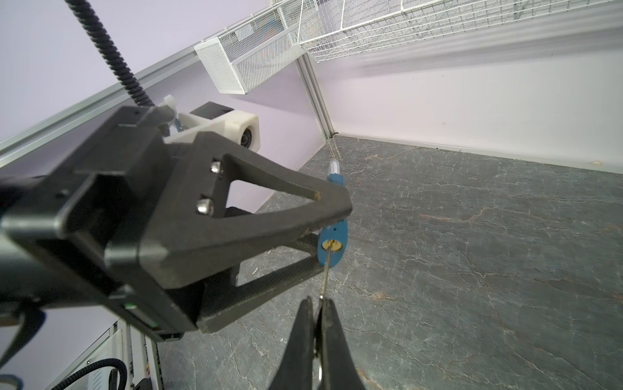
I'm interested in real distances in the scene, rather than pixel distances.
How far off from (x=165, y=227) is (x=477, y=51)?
54.0 centimetres

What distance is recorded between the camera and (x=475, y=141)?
0.496m

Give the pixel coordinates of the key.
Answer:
[325, 270]

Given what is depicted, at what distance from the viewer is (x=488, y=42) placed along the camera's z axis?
0.385 meters

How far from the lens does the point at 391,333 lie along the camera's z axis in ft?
1.020

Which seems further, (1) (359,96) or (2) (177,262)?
(1) (359,96)

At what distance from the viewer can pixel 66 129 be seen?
39.9 cm

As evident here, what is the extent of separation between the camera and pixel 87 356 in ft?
1.663

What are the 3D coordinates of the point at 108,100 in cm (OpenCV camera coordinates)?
(-40.5, -15.9, 42.8)

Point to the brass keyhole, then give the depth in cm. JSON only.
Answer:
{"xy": [332, 244], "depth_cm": 11.7}

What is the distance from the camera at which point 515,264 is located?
0.311 meters

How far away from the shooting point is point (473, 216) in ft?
1.255

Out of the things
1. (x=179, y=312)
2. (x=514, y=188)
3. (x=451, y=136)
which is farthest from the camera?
(x=451, y=136)

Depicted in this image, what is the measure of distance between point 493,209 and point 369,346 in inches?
11.68

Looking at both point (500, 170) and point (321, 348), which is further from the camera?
point (500, 170)

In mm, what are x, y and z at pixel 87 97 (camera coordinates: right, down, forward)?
(-438, -162, 419)

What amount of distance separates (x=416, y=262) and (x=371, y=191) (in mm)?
194

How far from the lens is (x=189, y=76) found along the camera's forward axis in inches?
20.31

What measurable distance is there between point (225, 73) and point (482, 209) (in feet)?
1.822
